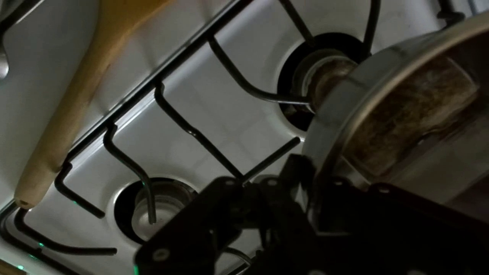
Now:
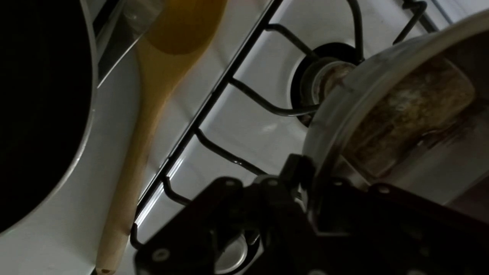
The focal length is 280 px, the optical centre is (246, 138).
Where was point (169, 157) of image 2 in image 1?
[123, 102]
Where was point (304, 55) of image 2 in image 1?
[302, 39]
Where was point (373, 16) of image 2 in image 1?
[398, 17]
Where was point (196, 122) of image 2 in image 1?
[161, 74]
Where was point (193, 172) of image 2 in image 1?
[148, 128]
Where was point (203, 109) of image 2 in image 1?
[170, 62]
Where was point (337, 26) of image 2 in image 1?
[352, 16]
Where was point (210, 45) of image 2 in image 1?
out of view
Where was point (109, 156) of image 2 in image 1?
[51, 81]
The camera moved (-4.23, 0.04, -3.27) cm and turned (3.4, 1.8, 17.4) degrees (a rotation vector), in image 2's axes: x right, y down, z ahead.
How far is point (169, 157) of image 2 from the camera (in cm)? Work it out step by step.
In image 1: (123, 102)
Lens distortion: small
Without the rotation = (123, 102) rotated by (-3.4, -1.8, -17.4) degrees = (110, 158)
Disparity in x = 110 - 169 = -59 px
Pixels from centre = 110 - 246 = -136 px
Depth = (focal length * move right - pixels from centre * move ahead) / disparity = (280 * (-4.23) - (-136) * (-3.27)) / (-59) = (-1184.4 - 444.72) / (-59) = -1629.12 / (-59) = 27.6 cm
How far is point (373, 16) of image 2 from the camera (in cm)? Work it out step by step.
In image 1: (398, 17)
Lens distortion: small
Without the rotation = (398, 17) rotated by (-3.4, -1.8, -17.4) degrees = (344, 1)
Disparity in x = 344 - 373 = -29 px
Pixels from centre = 344 - 246 = 98 px
Depth = (focal length * move right - pixels from centre * move ahead) / disparity = (280 * (-4.23) - 98 * (-3.27)) / (-29) = (-1184.4 - (-320.46)) / (-29) = -863.94 / (-29) = 29.8 cm
